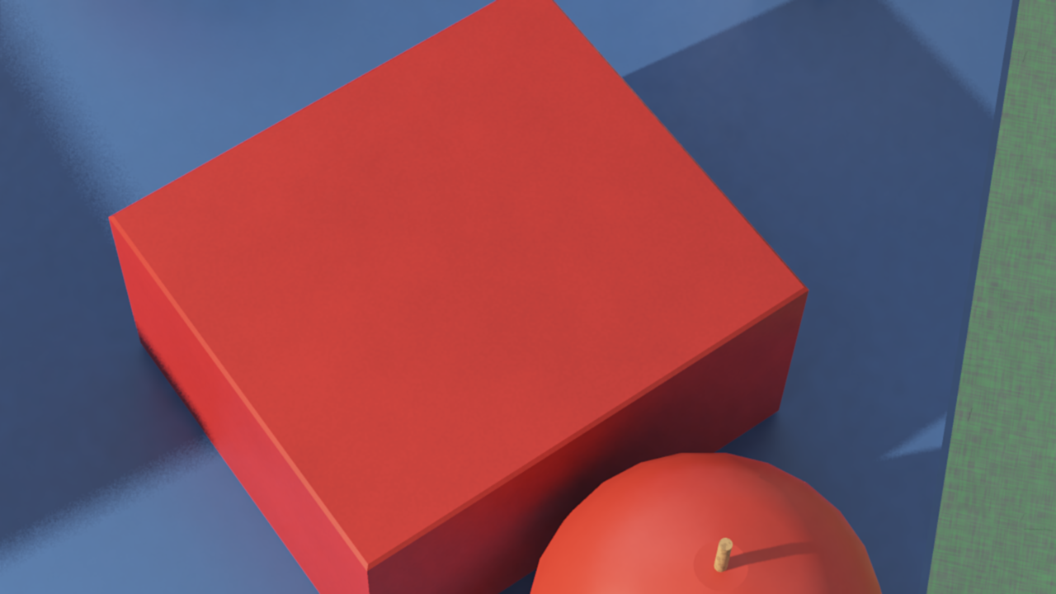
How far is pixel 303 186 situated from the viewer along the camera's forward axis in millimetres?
497

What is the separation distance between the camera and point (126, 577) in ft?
1.683

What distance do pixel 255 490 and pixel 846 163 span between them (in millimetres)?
165

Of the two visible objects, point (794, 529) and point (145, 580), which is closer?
point (794, 529)

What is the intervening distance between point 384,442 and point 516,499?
0.030 metres

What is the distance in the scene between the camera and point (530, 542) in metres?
0.500

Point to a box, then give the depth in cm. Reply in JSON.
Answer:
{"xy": [457, 305], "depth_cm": 48.3}

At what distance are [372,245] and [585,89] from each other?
60 mm

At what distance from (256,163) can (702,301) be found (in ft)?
0.324

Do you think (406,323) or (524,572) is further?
(524,572)

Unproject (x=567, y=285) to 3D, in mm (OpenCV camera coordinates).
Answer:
(8, -2, 486)

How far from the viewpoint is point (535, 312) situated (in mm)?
483

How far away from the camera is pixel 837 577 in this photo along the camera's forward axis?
1.481 feet

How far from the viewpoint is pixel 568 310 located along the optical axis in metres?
0.483

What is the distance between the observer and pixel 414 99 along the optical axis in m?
0.508

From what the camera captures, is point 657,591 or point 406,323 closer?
point 657,591

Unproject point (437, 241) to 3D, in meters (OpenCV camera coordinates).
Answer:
(-0.019, -0.012, 0.491)

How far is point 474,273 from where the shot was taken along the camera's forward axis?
487 millimetres
